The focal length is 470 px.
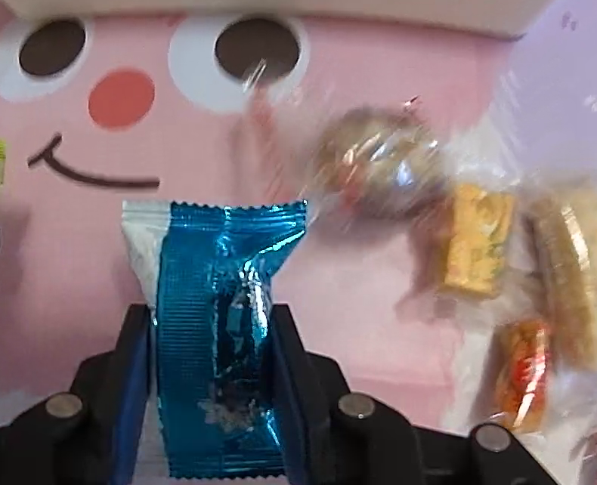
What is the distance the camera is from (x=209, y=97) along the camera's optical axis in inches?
7.70

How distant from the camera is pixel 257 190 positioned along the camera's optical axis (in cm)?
18.8

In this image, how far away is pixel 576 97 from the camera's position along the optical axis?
0.668ft

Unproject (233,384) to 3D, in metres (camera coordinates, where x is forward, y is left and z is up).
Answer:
(0.103, 0.014, -0.033)

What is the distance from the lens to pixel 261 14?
0.670ft

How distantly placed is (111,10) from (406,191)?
16.7cm

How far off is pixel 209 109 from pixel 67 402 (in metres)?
0.15

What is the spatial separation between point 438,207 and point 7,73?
0.718 ft

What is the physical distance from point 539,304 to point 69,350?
198mm

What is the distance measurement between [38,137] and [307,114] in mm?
127

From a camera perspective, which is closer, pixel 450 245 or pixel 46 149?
pixel 450 245

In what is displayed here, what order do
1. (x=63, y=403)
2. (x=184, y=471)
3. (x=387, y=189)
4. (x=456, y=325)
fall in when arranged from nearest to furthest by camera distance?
1. (x=63, y=403)
2. (x=184, y=471)
3. (x=387, y=189)
4. (x=456, y=325)

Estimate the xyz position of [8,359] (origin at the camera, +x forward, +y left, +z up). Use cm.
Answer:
(17.0, 12.4, -5.5)

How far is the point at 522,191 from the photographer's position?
7.48 inches

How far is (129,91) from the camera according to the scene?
19.5 cm

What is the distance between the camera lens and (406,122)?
0.558 ft

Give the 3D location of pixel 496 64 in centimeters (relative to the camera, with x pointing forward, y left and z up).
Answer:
(20.5, -10.3, 8.4)

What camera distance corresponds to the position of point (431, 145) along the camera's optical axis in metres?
0.17

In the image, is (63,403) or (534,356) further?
(534,356)

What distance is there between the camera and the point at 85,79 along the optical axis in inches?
7.71

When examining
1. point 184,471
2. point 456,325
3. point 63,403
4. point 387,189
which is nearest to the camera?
point 63,403

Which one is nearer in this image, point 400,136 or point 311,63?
point 400,136

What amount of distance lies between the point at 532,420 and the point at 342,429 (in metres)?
0.12
